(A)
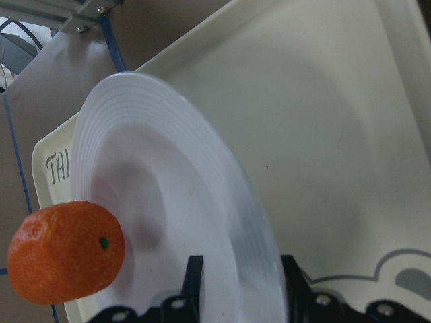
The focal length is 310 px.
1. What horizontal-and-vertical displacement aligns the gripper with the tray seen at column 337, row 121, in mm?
right by 52 mm, up by 78 mm
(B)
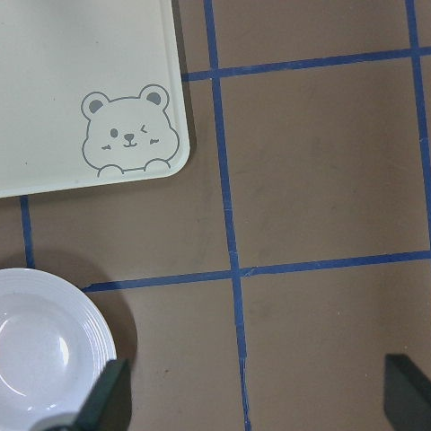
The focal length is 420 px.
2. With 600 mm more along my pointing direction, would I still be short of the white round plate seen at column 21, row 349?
no
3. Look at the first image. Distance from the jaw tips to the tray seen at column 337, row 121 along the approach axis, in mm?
14 mm
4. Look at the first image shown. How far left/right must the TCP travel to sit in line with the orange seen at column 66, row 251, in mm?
left by 112 mm
